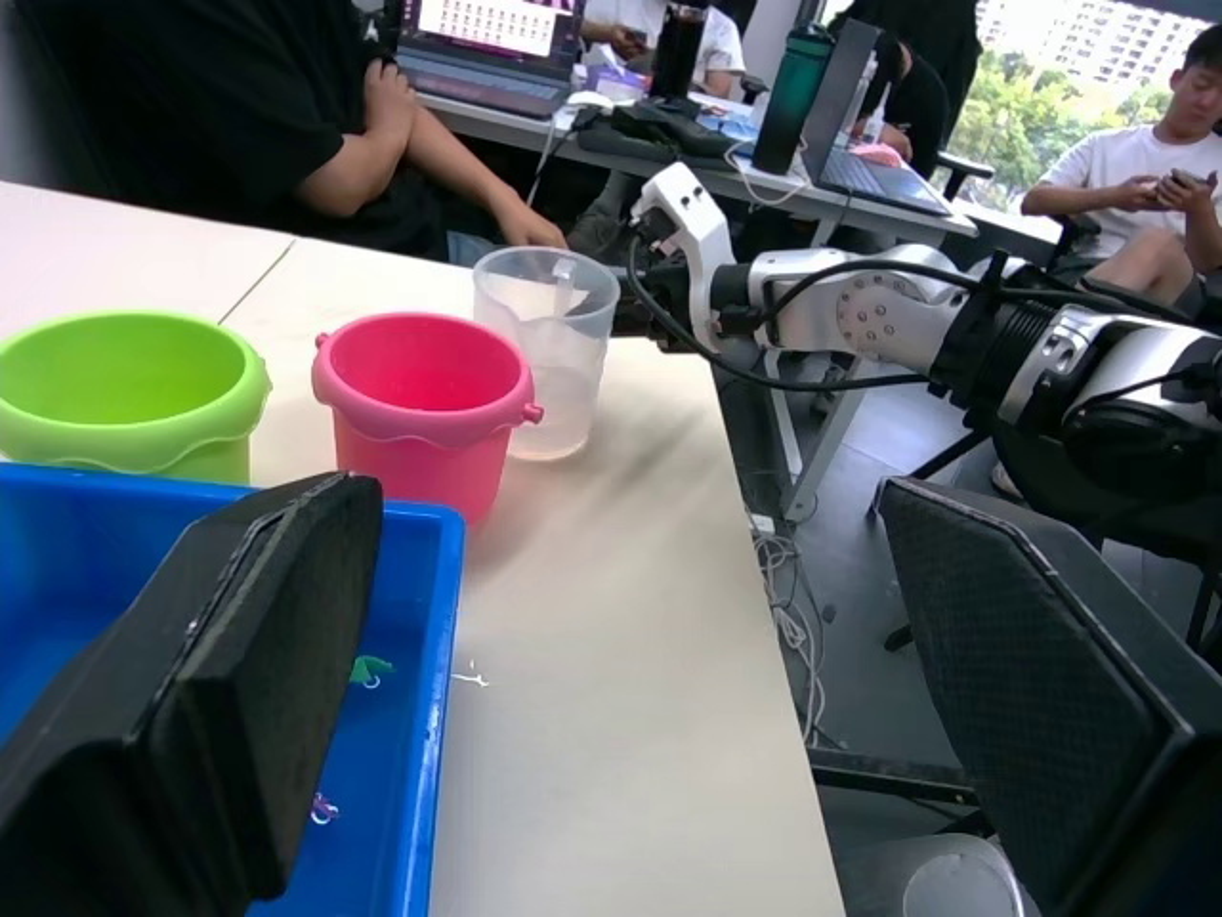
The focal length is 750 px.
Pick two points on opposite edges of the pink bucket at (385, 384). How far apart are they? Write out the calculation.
Real span ≈ 10.2 cm
Endpoints: (319, 347), (504, 450)
Apparent span = √((504 − 319)² + (450 − 347)²) = 212 px
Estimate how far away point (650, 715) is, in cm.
34.1
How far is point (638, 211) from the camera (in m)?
0.46
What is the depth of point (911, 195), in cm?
109.0
